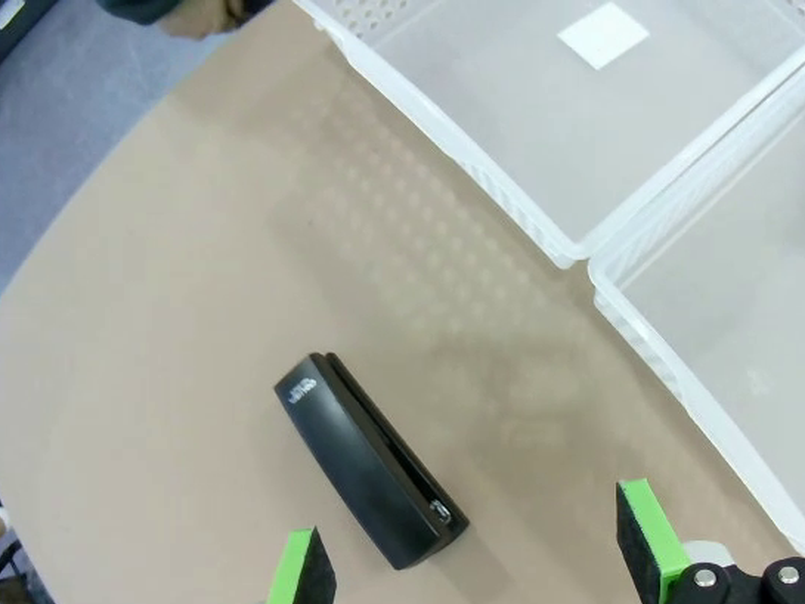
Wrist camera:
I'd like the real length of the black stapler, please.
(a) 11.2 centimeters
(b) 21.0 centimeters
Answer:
a
